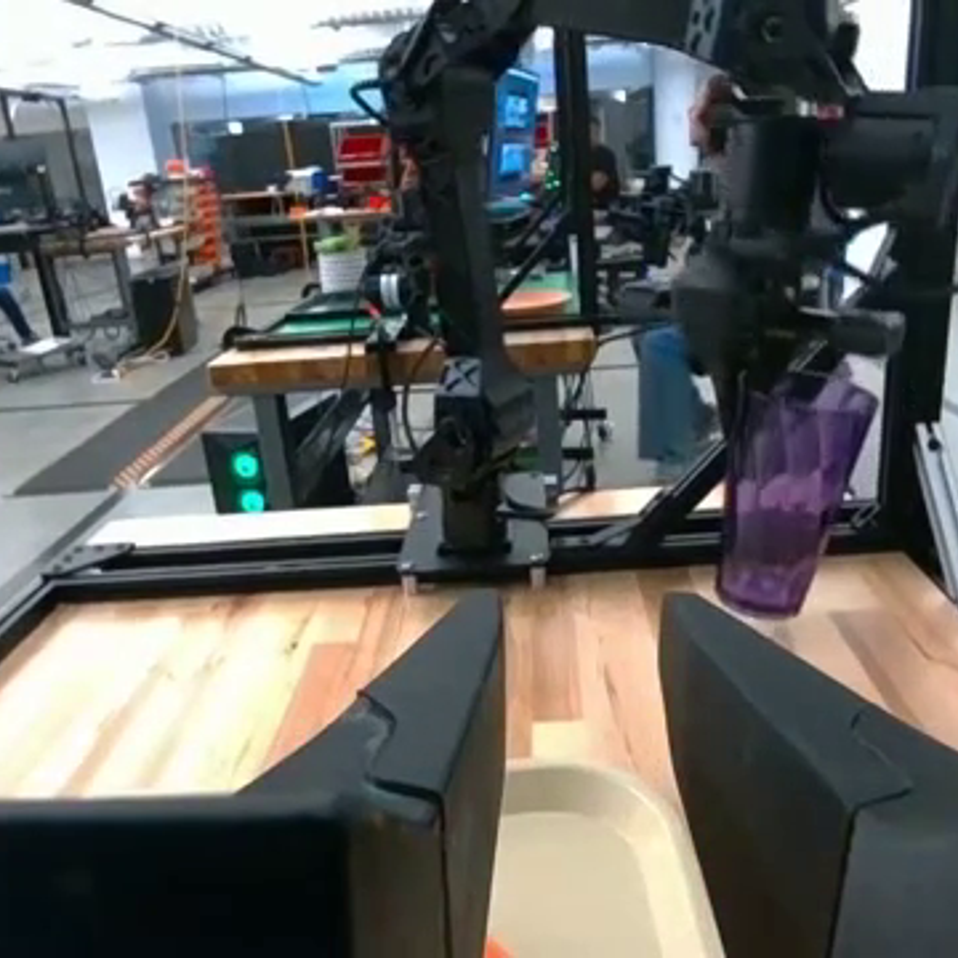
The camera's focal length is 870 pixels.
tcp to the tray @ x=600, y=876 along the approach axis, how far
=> 23.3 cm.
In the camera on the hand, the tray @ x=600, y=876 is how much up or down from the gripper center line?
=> 26.7 cm down.
